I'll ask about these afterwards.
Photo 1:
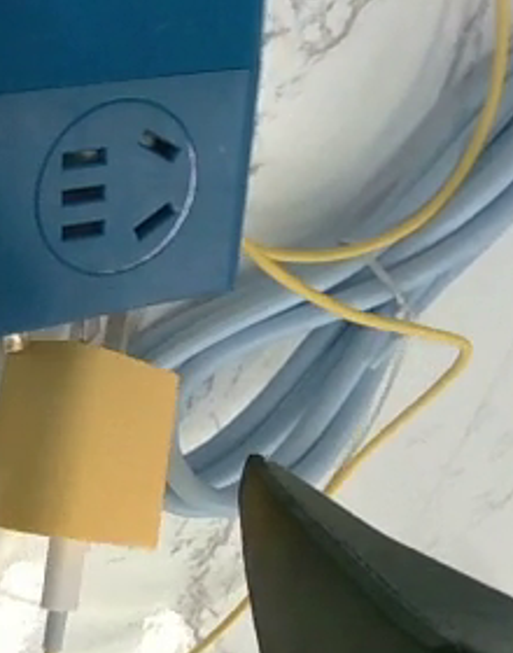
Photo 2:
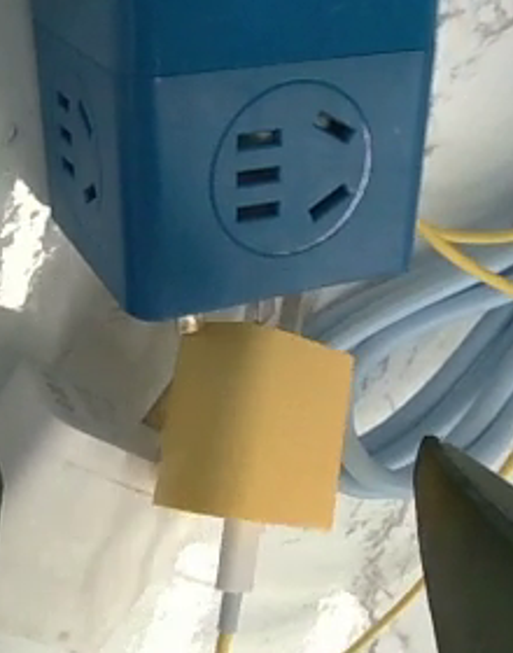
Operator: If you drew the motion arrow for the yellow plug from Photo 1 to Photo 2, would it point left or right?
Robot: right
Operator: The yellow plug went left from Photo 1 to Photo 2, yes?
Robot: no
